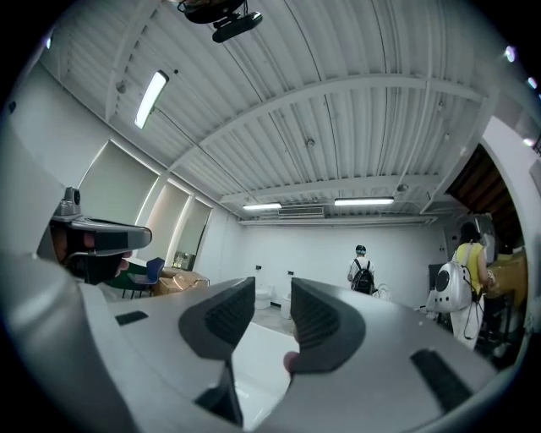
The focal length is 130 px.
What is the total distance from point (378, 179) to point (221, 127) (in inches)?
111.09

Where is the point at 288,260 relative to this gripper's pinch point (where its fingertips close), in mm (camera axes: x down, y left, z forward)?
(1325, -506, 3781)

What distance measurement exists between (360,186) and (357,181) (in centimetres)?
12.5

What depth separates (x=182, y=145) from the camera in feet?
6.964

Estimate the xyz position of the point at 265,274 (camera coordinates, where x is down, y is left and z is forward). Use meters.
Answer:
(1.949, 0.262, 4.060)

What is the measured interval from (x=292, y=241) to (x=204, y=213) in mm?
3000

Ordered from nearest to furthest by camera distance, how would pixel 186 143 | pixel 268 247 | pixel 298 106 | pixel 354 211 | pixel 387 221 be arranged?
1. pixel 298 106
2. pixel 186 143
3. pixel 387 221
4. pixel 354 211
5. pixel 268 247

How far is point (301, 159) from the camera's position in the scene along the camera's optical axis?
7.024 ft

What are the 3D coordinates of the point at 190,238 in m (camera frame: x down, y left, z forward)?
(0.683, 2.483, 3.445)

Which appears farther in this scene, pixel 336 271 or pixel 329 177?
pixel 336 271

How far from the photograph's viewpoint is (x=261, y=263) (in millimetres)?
4272

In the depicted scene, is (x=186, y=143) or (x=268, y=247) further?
(x=268, y=247)

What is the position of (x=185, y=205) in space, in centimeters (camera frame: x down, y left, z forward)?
(-33.0, 255.2, 330.7)

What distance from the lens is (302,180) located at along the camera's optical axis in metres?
2.642

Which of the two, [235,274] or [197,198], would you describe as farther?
[235,274]

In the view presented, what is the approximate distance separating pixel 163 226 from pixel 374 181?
493.8 centimetres

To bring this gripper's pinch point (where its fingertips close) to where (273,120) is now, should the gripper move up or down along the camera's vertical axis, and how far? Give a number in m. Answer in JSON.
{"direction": "up", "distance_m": 1.390}

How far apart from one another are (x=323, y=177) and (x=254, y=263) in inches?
140.80

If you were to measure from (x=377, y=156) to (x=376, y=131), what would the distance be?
49.8 cm

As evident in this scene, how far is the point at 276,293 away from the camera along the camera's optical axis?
11.883 feet

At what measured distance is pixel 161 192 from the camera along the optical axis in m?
2.703

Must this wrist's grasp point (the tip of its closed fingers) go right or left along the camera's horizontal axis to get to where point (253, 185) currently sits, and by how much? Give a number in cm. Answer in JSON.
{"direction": "left", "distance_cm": 49.5}

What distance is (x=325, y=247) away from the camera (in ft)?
11.609

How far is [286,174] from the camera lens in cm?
258.8

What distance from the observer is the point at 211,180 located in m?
3.230

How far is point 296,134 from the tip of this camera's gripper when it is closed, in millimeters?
2074

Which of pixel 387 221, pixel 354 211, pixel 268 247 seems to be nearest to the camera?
pixel 387 221
